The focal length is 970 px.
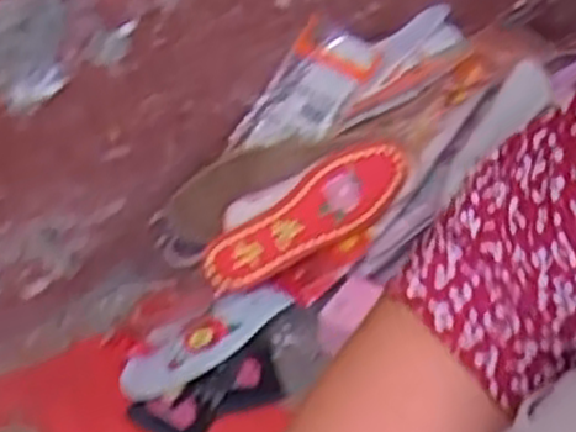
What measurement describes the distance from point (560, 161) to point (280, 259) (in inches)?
22.31

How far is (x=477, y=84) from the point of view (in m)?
1.006

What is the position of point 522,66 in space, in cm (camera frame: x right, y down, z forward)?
(24.9, -15.9, 102.6)

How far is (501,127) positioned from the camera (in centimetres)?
100.8

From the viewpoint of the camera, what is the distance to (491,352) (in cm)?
39.4

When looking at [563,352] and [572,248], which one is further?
[563,352]

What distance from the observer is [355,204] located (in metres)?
0.915

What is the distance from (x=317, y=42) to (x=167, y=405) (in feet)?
1.245

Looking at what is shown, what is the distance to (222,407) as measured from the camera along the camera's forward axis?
2.837 ft

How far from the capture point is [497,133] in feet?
3.302

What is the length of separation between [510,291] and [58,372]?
0.600m

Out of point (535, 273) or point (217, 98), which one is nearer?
point (535, 273)

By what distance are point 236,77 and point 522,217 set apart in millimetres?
585

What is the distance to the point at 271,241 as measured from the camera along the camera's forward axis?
89.9 cm

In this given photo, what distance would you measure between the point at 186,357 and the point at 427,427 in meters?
0.509

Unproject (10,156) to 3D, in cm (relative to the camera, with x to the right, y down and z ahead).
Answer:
(-23.5, -5.1, 82.6)

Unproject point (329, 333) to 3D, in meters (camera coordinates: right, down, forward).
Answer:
(0.039, 0.109, 0.897)

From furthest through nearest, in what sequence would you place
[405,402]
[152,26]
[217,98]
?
[217,98] → [152,26] → [405,402]

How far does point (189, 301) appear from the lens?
3.027ft

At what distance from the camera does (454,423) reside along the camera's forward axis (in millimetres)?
390

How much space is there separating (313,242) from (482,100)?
0.249 metres

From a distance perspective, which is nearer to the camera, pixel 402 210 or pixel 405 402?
pixel 405 402

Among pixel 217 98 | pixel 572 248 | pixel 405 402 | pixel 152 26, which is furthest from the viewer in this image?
pixel 217 98
